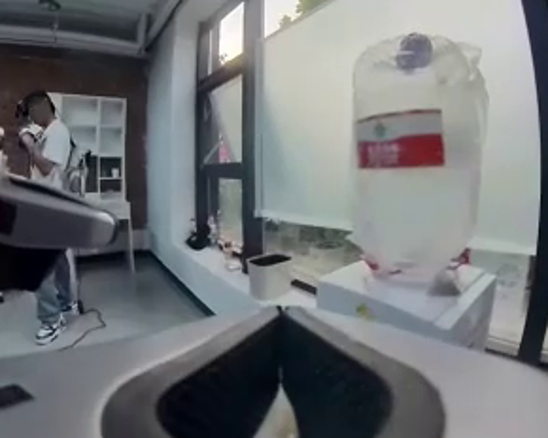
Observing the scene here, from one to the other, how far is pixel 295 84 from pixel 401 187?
1.371 m

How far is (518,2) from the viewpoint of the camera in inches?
24.07

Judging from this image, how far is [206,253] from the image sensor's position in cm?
235.8

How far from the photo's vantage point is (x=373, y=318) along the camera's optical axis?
1.648ft

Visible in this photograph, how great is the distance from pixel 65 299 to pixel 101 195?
1.428m

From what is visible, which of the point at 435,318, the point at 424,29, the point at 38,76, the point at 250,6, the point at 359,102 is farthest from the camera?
the point at 38,76

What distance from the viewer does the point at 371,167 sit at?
19.92 inches

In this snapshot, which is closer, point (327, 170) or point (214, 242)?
point (327, 170)

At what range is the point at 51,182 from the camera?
5.338ft

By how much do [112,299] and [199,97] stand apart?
78.92 inches

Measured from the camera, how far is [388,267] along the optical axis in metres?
0.537

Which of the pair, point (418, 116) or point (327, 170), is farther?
point (327, 170)

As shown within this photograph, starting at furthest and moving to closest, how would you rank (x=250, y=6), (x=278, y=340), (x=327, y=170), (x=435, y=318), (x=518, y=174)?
(x=250, y=6) → (x=327, y=170) → (x=518, y=174) → (x=435, y=318) → (x=278, y=340)

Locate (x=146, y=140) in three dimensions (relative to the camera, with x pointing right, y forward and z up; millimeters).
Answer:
(-1581, 3250, 924)

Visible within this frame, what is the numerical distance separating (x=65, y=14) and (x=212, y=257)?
10.460 feet

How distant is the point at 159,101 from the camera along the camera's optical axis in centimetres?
273.0

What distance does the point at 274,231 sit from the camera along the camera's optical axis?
1.971m

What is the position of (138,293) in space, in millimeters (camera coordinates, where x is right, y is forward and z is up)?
(-1187, 2427, -684)

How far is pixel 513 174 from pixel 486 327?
575mm

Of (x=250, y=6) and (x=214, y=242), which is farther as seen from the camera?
(x=214, y=242)

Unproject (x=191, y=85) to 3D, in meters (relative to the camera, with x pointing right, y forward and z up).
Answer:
(-0.819, 2.520, 1.276)

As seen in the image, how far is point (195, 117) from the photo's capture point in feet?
8.555

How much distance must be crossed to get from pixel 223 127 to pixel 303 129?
1025 mm
